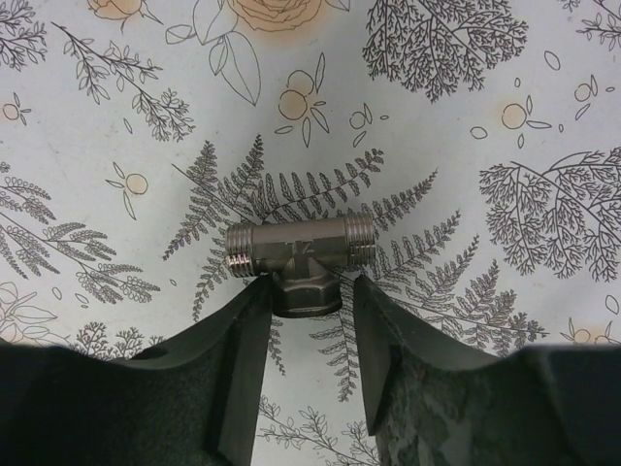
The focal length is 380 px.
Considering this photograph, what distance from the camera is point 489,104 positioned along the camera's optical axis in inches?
5.40

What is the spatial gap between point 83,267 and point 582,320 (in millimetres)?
204

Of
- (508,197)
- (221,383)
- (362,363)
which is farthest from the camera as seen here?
(508,197)

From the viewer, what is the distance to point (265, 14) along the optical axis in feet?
0.43

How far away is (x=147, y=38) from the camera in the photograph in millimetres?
134

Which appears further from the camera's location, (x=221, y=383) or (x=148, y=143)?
(x=148, y=143)

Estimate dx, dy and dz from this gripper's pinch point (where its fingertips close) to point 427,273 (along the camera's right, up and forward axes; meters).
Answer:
(0.046, 0.004, 0.001)

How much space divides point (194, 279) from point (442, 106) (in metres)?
0.12

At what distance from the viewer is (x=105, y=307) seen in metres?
0.15

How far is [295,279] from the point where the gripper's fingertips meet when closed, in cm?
1.9

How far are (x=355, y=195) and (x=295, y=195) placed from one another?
0.90 inches

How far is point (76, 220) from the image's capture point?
14.7cm

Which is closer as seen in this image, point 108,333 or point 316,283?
point 316,283

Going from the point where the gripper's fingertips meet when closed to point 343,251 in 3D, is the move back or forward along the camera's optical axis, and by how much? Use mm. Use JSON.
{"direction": "back", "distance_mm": 19}

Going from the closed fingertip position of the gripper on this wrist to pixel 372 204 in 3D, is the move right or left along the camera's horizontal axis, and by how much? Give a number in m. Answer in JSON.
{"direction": "right", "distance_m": 0.023}

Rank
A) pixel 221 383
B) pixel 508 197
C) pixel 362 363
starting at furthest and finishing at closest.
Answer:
pixel 508 197, pixel 362 363, pixel 221 383

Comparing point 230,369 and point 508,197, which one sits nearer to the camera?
point 230,369

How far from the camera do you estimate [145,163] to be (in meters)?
0.14

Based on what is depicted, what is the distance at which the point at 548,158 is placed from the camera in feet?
0.46

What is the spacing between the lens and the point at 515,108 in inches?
5.41

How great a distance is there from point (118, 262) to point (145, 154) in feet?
0.15

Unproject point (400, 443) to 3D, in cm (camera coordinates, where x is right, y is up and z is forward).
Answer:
(1.7, -4.0, 7.3)

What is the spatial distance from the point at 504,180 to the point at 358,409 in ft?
0.37

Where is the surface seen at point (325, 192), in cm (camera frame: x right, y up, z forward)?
(0.4, 1.7, 14.4)

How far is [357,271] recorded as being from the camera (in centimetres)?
15.1

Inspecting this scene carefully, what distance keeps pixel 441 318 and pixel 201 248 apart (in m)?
0.10

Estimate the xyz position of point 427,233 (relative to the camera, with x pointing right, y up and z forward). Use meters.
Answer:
(0.044, 0.002, 0.147)
